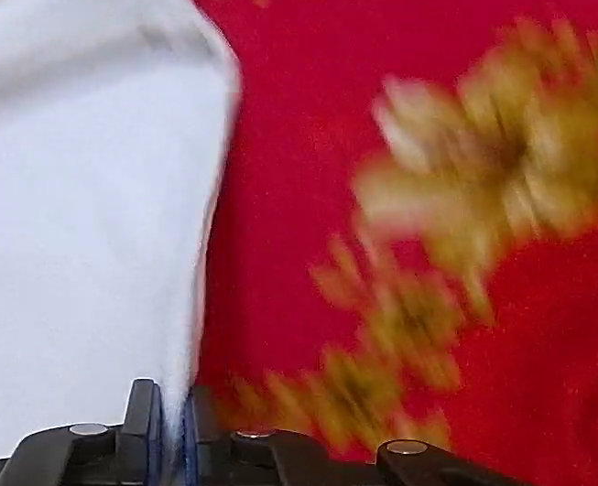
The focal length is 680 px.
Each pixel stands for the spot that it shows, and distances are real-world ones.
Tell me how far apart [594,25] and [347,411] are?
0.27 m

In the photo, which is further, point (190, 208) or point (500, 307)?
point (190, 208)

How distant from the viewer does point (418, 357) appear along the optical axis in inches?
9.90

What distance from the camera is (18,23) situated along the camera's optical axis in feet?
1.37

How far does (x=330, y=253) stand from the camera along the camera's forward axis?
0.944 ft

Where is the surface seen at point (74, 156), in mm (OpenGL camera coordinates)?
(-117, 46, -345)

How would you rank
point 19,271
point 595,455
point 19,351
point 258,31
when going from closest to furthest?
point 595,455
point 19,351
point 19,271
point 258,31

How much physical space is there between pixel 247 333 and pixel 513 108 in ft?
0.56

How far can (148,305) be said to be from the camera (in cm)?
25.5

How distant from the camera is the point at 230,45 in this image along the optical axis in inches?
15.68

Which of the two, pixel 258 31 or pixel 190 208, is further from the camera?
pixel 258 31

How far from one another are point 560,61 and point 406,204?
13.1 cm

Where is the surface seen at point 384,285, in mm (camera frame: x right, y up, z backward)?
(34, -17, -274)

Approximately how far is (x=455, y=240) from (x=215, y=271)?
0.334 ft

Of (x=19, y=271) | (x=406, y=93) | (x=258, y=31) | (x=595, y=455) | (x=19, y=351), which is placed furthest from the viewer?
(x=258, y=31)

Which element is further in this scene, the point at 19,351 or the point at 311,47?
the point at 311,47

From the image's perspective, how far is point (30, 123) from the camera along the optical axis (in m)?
0.37

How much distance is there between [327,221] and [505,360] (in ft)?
0.33

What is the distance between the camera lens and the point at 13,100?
0.38 meters

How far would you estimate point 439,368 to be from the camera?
248 mm

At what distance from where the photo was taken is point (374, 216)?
0.30 m

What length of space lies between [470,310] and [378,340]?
0.123 ft

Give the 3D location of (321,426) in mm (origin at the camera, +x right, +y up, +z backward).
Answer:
(9, -66, -242)
